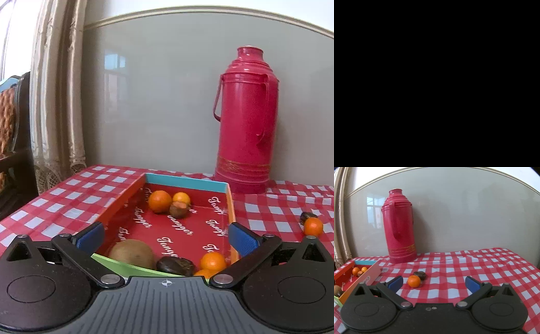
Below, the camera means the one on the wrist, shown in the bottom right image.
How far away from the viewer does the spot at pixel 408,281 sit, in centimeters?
26.8 centimeters.
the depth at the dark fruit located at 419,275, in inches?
11.9 inches.
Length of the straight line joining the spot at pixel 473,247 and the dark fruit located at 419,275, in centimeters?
38.6 centimeters.
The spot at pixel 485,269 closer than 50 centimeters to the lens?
Yes.
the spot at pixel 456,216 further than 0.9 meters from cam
No.
